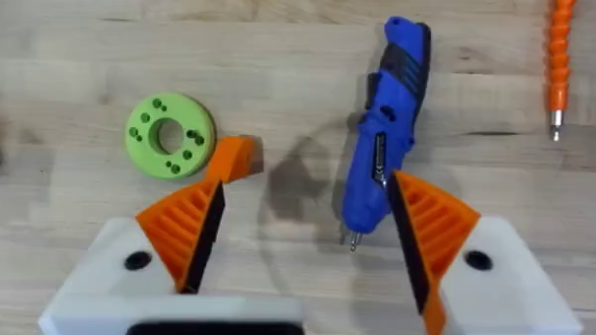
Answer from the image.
Camera distance of the screwdriver at x=382, y=162? (Unit: inches) Number only. Answer: 13
Camera distance of point x=65, y=154? (Unit: inches) Number only. Answer: 16
Camera distance of the green disc at x=170, y=134? (Unit: inches) Number only. Answer: 15
